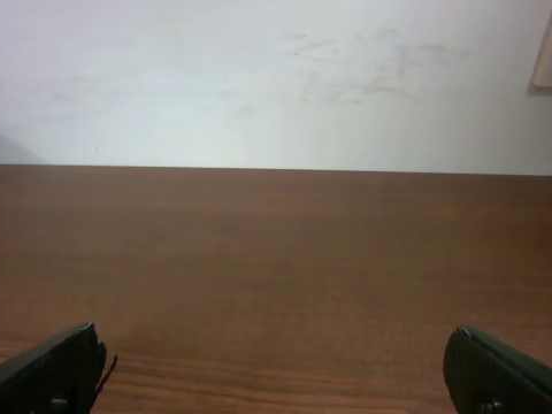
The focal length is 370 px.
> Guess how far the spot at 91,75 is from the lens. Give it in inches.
22.5
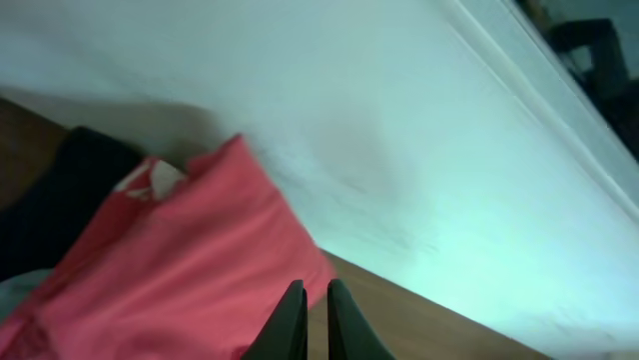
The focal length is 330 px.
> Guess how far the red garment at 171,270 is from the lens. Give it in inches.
9.3
